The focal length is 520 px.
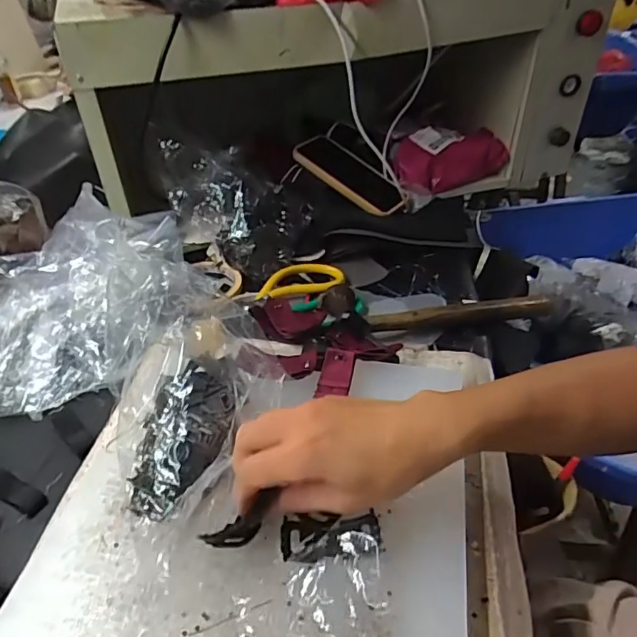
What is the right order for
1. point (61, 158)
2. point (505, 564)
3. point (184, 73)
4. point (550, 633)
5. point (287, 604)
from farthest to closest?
point (61, 158)
point (184, 73)
point (550, 633)
point (505, 564)
point (287, 604)

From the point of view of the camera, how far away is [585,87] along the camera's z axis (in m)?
0.723

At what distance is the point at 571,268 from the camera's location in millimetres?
868

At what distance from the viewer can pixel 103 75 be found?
1.707ft

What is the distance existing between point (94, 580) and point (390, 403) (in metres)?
0.204

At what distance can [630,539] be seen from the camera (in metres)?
0.931

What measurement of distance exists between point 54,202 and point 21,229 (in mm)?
311

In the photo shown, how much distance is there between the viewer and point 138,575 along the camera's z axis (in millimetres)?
305

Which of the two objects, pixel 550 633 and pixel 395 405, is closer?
pixel 395 405

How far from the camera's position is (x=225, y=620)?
0.939 feet

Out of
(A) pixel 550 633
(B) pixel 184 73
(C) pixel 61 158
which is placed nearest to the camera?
(A) pixel 550 633

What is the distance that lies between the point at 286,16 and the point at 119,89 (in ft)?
0.635

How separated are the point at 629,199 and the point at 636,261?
0.121m

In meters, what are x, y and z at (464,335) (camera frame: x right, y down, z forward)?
(0.150, 0.017, 0.536)

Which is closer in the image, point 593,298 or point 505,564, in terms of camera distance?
point 505,564

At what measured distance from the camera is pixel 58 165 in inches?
31.05

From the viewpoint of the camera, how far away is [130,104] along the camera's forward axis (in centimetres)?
55.3

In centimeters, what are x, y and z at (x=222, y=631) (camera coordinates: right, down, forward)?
(-5.2, 17.1, 28.1)

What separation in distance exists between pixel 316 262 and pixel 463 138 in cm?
31.3

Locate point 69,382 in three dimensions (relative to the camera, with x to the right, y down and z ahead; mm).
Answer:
(-230, 59, 472)

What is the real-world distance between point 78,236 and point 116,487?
0.953 ft

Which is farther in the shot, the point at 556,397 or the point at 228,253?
the point at 228,253

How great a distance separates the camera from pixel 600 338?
775 mm
